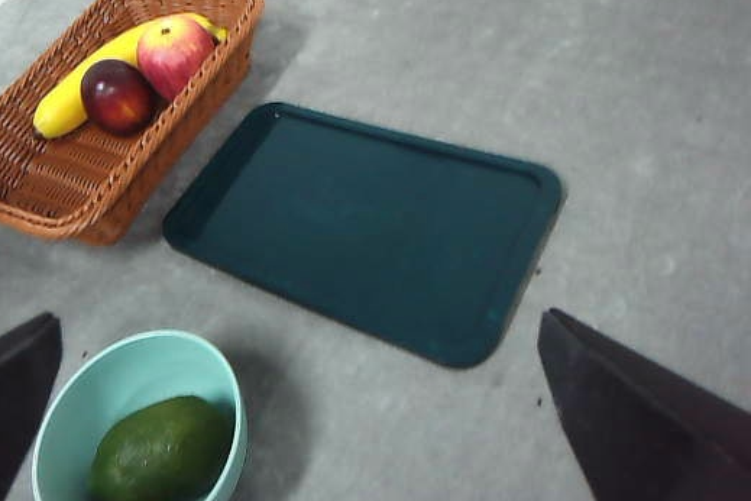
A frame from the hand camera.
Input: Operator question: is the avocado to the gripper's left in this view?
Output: yes
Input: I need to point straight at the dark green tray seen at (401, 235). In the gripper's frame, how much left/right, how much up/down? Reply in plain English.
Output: It's 7.1 cm right and 13.1 cm down.
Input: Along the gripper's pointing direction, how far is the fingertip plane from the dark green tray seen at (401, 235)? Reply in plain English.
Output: That'd be 30.3 cm.
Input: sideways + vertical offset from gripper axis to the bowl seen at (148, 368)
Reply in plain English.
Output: It's 9.4 cm left and 18.6 cm down.
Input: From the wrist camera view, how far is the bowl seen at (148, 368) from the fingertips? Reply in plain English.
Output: 31.1 cm.
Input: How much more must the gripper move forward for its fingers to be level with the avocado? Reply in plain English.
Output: Close to 16.5 cm.
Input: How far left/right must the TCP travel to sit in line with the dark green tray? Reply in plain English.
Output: That's 7.1 cm right.
